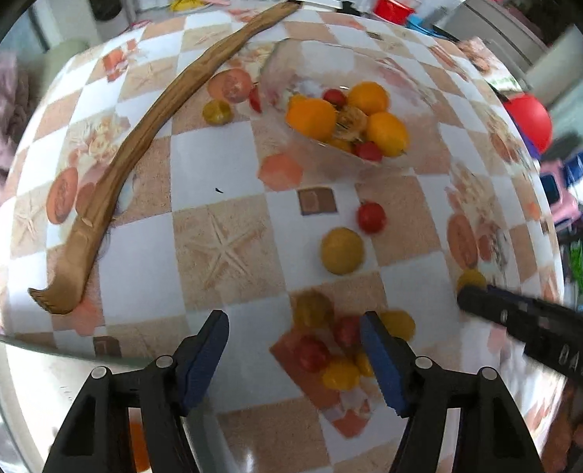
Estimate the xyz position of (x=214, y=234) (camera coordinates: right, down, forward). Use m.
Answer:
(-0.047, -0.002, 0.144)

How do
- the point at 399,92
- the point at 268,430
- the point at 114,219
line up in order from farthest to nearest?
the point at 399,92 → the point at 114,219 → the point at 268,430

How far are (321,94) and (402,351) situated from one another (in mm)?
190

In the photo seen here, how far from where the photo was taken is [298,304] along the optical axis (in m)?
0.137

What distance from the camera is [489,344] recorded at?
5.93 inches

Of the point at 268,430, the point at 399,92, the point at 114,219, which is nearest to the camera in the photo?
the point at 268,430

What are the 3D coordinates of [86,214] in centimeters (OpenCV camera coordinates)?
(-14.6, -1.9, 12.6)

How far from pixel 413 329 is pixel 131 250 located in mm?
185

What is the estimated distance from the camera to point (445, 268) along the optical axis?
16.2 centimetres

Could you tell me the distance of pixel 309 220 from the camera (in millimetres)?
155

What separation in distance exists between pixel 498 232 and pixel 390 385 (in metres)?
0.226

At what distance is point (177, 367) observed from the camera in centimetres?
6.8

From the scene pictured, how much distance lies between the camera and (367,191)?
16.8 centimetres

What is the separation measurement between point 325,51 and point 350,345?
21.0 centimetres

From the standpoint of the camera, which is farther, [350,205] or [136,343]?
[350,205]

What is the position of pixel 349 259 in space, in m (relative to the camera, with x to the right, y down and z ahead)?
(0.033, 0.013, 0.134)

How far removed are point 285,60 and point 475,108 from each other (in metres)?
0.301

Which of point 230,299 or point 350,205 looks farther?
point 350,205

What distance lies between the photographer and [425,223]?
169mm

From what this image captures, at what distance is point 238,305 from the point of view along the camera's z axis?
13.5 centimetres

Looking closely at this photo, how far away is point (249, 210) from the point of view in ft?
0.497

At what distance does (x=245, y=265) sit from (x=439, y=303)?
0.145 meters

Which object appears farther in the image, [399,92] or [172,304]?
[399,92]
